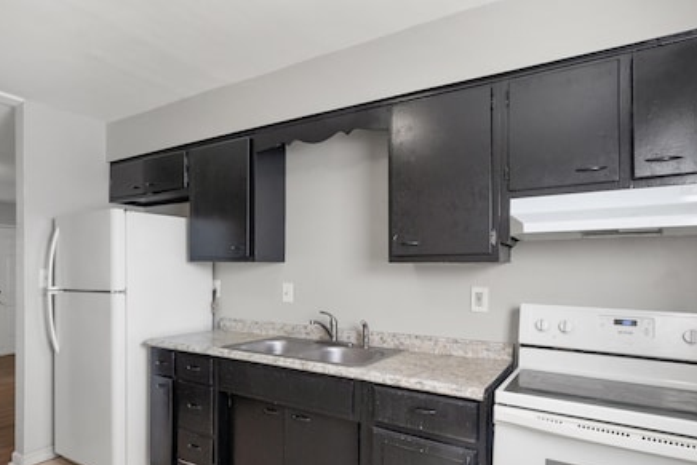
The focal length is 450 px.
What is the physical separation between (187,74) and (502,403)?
245 centimetres

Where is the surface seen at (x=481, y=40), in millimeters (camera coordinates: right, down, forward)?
(569, -829, 2158)

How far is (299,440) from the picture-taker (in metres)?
2.07

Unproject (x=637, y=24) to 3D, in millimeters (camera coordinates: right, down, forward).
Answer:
(1044, -749, 1873)

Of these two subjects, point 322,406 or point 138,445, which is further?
point 138,445

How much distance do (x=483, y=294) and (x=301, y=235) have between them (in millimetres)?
1142

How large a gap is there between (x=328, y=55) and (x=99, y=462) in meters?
2.75

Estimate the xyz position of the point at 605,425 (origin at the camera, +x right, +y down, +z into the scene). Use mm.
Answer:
(785, 604, 1441)

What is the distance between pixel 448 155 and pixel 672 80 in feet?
2.60

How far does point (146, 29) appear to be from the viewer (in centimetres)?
224

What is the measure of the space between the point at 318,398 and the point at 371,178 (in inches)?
48.8

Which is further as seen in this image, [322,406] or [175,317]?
[175,317]

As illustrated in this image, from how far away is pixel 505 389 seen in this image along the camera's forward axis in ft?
5.42

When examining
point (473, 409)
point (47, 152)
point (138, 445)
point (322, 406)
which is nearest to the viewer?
point (473, 409)

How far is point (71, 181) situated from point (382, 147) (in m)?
2.33

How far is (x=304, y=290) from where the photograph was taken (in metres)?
2.78

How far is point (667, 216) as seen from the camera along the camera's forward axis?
1.67 m

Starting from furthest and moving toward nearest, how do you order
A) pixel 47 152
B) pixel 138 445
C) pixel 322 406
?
pixel 47 152
pixel 138 445
pixel 322 406

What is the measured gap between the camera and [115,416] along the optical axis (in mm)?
2495

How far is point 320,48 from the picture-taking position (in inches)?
98.7

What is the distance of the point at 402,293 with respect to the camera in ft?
8.06

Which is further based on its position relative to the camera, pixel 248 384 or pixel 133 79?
pixel 133 79

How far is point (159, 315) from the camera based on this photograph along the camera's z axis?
109 inches
